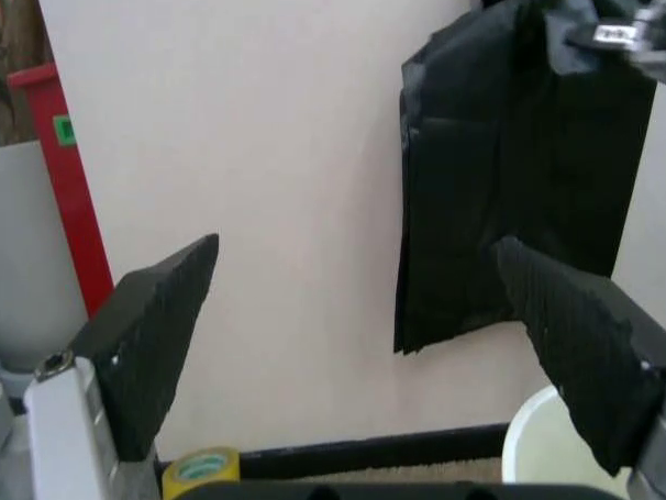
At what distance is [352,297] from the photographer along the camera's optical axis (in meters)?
0.57

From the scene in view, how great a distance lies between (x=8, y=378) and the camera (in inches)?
31.58

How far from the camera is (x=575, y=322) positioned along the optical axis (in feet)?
0.29

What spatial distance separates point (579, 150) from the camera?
45.9 centimetres

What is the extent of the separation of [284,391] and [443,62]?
0.46 m

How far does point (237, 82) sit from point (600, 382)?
0.49m

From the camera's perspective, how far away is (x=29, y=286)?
738 millimetres

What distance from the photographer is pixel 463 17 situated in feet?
1.42

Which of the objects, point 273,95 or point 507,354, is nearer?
point 273,95

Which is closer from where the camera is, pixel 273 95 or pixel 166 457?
pixel 273 95

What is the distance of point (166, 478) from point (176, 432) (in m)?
0.08

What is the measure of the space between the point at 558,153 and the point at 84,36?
2.105ft

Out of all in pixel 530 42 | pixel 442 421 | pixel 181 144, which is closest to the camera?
pixel 530 42

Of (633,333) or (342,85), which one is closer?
(633,333)

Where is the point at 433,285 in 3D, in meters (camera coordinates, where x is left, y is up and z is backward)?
(-0.137, -0.035, -0.484)

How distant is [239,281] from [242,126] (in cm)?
18.1

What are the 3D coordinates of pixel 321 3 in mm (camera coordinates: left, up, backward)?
(14, 242, -462)

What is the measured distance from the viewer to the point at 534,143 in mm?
467

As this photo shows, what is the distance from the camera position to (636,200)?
1.748 ft

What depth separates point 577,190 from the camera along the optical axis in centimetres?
47.5

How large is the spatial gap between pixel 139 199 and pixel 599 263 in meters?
0.67

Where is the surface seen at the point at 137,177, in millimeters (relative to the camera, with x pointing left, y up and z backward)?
(286, 80, -519)

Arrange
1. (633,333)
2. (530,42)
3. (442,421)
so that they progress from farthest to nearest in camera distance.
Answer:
(442,421) → (530,42) → (633,333)
